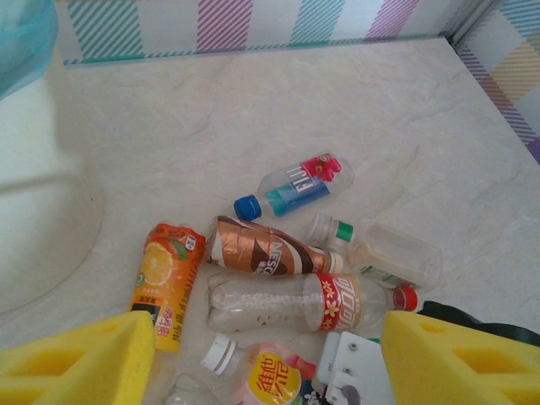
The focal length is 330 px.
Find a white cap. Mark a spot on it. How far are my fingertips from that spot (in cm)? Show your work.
Where the fingertips would meet: at (268, 328), depth ≈ 9.3 cm
White cap: at (216, 360), depth ≈ 30.7 cm
Ahead = object depth - fingertip depth = 30.7 - 9.3 = 21.4 cm
Right of the fingertips ≈ -4.6 cm
Down from the fingertips ≈ 11.1 cm
Straight-line distance = √(ahead² + right² + down²) = √(21.4² + (-4.6)² + 11.1²) = 24.5 cm
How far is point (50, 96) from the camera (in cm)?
18.0
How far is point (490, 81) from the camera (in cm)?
72.8
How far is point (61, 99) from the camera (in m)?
0.196
